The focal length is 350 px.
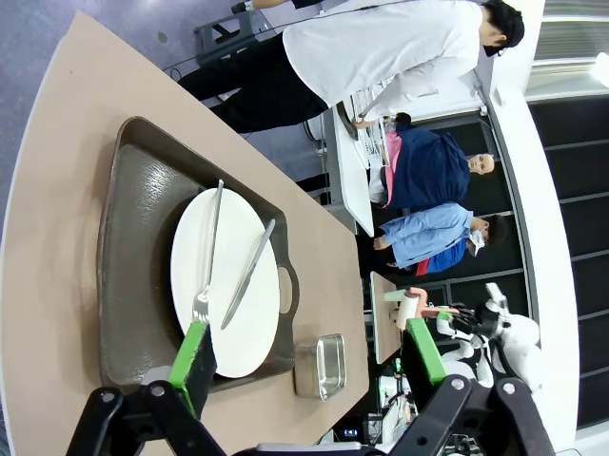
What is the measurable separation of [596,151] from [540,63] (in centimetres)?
149.3

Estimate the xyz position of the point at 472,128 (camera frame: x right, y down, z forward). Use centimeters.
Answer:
(232.7, -144.9, 423.3)

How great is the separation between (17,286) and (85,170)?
12.8 centimetres

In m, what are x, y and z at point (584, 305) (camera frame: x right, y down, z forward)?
(3.670, 0.942, 3.373)

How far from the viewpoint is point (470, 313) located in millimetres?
877

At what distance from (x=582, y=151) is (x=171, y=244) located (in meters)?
5.266

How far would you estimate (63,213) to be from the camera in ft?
0.817

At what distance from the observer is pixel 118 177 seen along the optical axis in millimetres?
316

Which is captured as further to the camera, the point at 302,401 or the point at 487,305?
the point at 487,305

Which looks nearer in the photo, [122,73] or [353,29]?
[122,73]

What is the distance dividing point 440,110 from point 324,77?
3693 millimetres

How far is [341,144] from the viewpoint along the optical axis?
1.385 meters

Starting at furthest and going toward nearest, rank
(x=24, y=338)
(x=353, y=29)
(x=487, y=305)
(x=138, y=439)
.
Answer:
(x=353, y=29) → (x=487, y=305) → (x=24, y=338) → (x=138, y=439)

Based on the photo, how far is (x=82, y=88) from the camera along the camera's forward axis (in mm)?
273

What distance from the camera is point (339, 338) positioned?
74.8 centimetres

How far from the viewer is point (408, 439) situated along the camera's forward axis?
0.242ft

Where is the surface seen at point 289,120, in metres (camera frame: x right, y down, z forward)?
(-0.051, -0.410, 1.204)

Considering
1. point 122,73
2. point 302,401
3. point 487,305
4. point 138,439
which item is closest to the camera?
point 138,439

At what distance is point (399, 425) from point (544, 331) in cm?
259.8

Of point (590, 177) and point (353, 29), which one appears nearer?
point (353, 29)

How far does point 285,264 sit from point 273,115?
74.4cm

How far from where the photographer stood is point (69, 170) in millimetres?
259

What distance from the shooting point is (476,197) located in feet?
13.713
